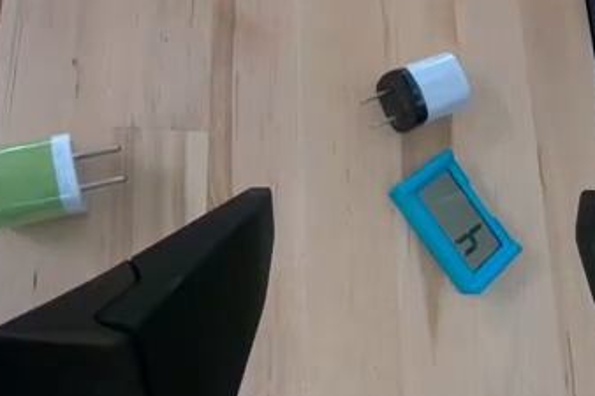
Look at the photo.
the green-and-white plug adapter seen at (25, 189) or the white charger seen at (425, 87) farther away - The white charger
